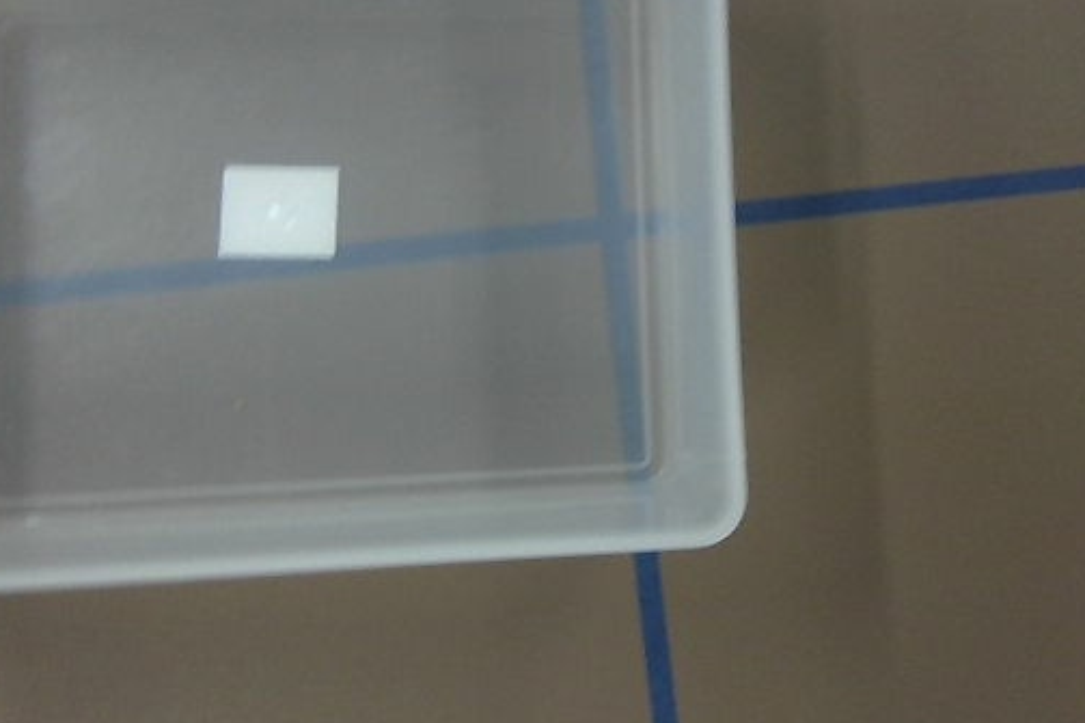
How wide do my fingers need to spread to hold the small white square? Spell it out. five centimetres
